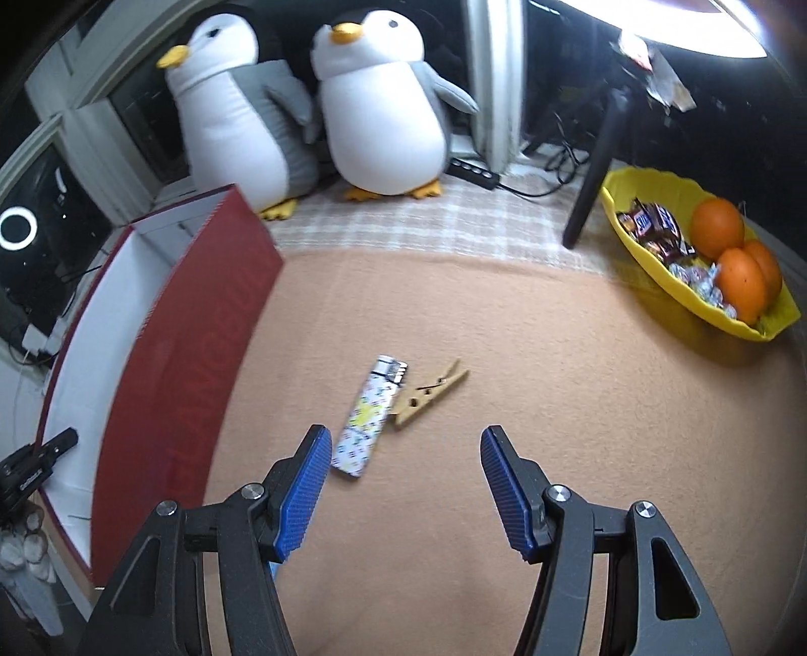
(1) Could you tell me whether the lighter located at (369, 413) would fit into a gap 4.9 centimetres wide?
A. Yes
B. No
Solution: A
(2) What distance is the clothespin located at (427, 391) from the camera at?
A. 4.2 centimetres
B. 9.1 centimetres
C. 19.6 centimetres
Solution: C
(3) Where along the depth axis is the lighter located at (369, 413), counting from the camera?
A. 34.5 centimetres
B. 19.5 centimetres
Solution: B
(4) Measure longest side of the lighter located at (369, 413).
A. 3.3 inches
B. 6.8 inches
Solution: A
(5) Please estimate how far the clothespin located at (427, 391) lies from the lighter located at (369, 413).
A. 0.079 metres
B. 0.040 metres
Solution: B
